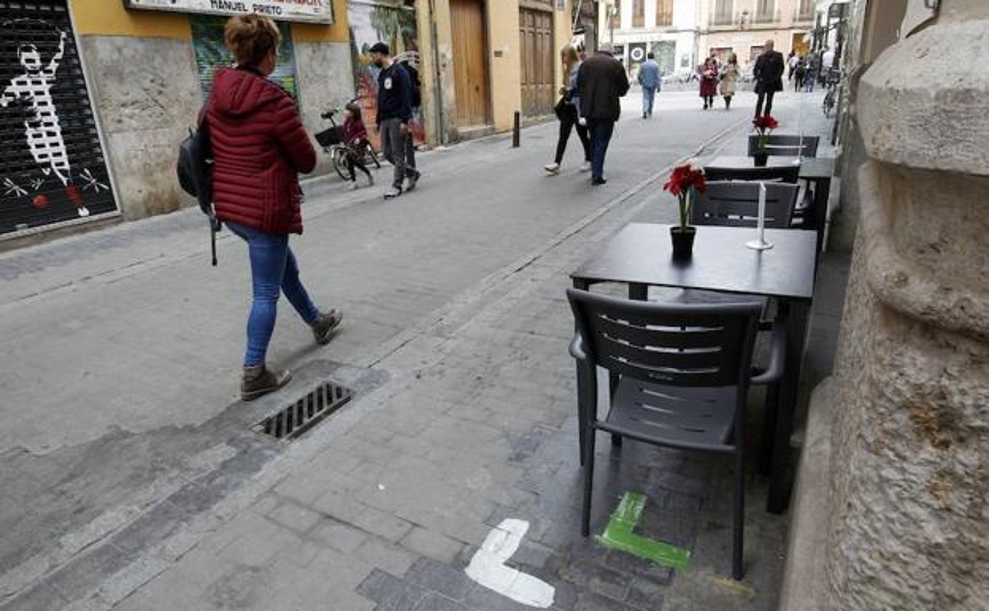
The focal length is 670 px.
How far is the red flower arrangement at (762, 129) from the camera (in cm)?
532.4
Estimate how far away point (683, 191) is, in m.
2.908
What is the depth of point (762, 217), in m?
2.986
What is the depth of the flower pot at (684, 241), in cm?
294.3
